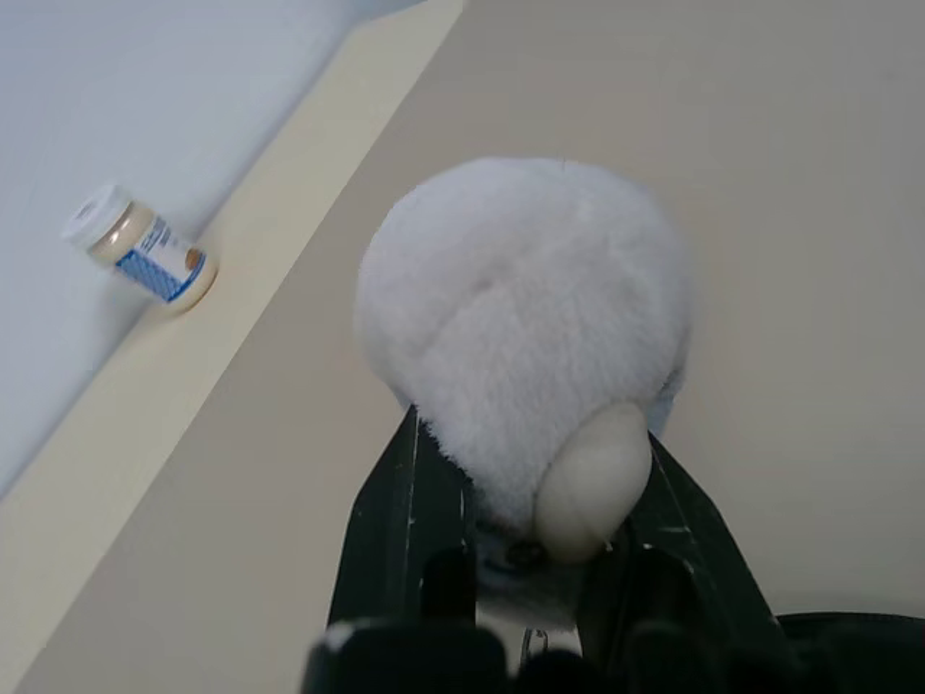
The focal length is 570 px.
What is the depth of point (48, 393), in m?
0.520
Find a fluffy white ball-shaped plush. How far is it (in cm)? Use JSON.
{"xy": [528, 326], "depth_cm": 6.6}
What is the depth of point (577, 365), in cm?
6.4
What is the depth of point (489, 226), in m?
0.072
